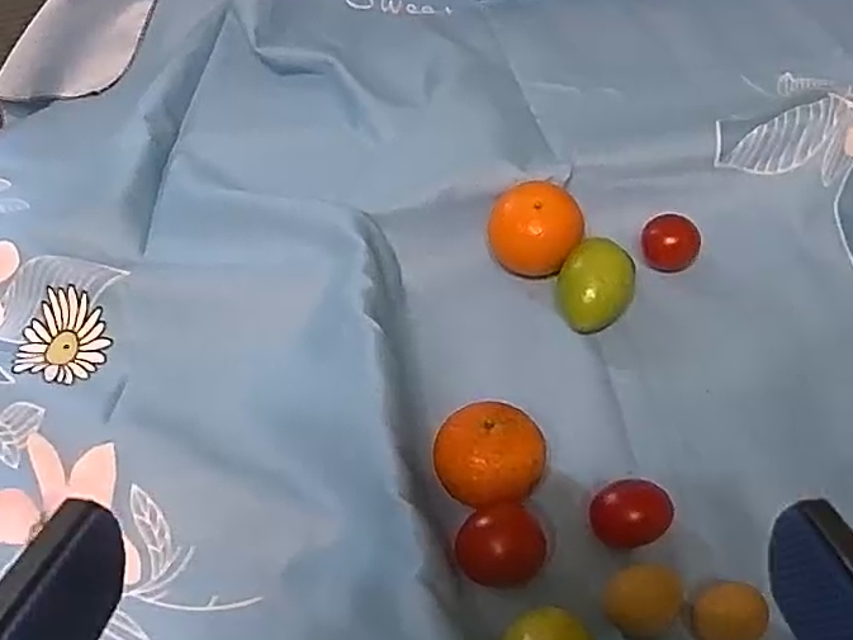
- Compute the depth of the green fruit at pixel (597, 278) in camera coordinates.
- The green fruit at pixel (597, 278) sits 337 millimetres from the camera.
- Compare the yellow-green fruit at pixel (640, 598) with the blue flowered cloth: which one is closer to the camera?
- Of the yellow-green fruit at pixel (640, 598) and the blue flowered cloth, the shallower in depth is the yellow-green fruit.
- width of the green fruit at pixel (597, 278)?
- The physical width of the green fruit at pixel (597, 278) comes out to 41 millimetres.
